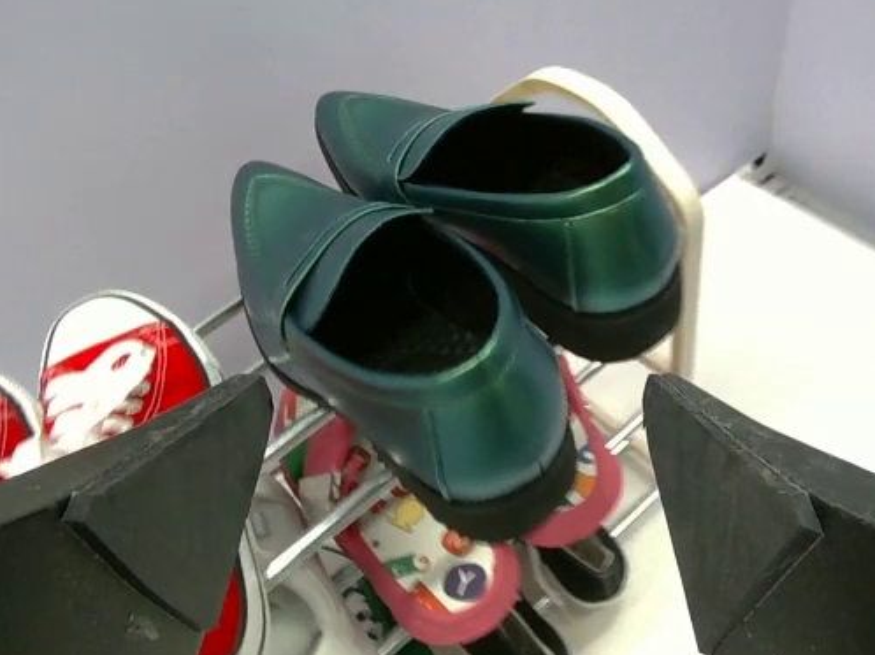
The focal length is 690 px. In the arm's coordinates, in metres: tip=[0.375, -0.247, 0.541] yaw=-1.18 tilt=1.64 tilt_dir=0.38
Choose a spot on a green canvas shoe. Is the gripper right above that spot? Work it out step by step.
Green canvas shoe: at (571, 278)
Going straight down, the gripper lands: below the picture
Gap right in the picture ~ 0.030 m
Gap up in the picture ~ 0.143 m
Picture right, in the arm's axes = (cos(yaw), sin(yaw)) = (cos(-1.18), sin(-1.18)) = (0.381, -0.925)
Picture up, in the arm's axes = (-sin(yaw), cos(yaw)) = (0.925, 0.381)
Move = gap right * picture right + gap up * picture up = 0.030 * (0.381, -0.925) + 0.143 * (0.925, 0.381) = (0.144, 0.027) m
New position = tip + move = (0.375, -0.247) + (0.144, 0.027) = (0.519, -0.220) m
Distance to move = sqrt(0.144**2 + 0.027**2) = 0.147 m
Lined up (within 0.02 m)? 0.147 >= 0.02, so no
